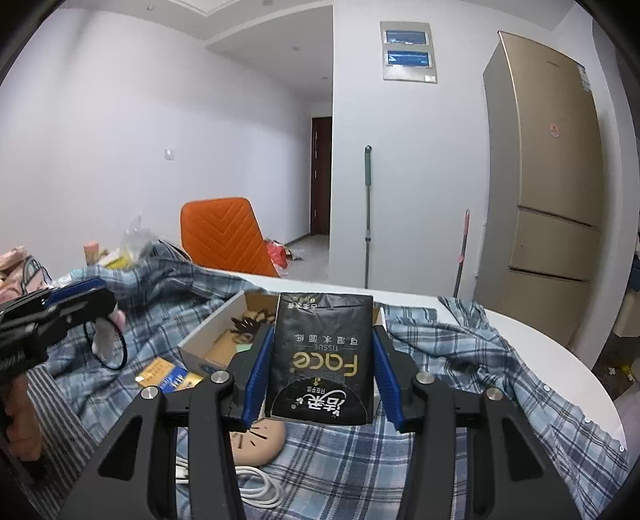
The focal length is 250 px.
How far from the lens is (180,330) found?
1.083 ft

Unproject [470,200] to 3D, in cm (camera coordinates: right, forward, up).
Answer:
(85.4, 116.2, 37.7)

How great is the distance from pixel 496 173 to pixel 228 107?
2407mm

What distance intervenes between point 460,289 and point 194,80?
104.77 inches

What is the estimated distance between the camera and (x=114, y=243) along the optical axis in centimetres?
123.2

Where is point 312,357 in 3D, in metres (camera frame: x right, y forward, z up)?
(-0.003, 0.103, -0.039)

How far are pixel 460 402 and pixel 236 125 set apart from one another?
2783 millimetres

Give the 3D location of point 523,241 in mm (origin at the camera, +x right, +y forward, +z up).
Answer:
(808, 719, 101)

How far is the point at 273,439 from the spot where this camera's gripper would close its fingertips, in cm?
13.4

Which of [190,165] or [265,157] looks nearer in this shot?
[190,165]

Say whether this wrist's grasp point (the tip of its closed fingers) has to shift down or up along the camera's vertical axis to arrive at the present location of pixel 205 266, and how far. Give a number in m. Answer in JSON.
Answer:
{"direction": "up", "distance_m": 0.041}

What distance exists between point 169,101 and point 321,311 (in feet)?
7.123

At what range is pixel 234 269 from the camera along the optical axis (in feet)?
3.381

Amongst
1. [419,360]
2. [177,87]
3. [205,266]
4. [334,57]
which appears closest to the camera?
[419,360]

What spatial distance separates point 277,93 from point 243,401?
362.3 cm

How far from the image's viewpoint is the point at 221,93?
1840mm

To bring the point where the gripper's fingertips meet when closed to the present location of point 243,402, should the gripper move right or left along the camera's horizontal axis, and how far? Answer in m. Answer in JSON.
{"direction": "left", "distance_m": 0.025}

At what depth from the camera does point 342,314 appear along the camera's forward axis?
0.372ft

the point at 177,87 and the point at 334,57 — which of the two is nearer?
the point at 334,57

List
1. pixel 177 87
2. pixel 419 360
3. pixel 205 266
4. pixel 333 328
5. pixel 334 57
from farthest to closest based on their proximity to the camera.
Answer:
pixel 177 87
pixel 334 57
pixel 205 266
pixel 419 360
pixel 333 328

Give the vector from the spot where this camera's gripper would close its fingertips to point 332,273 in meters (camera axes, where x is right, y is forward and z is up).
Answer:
(0.088, 1.475, -0.002)

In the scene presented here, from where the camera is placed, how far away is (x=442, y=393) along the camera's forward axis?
6.5cm

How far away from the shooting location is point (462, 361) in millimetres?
269

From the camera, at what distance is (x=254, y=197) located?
2755mm

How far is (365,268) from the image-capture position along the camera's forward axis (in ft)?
4.963

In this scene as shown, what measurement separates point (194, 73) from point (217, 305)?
7.409ft

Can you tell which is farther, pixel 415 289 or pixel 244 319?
pixel 415 289
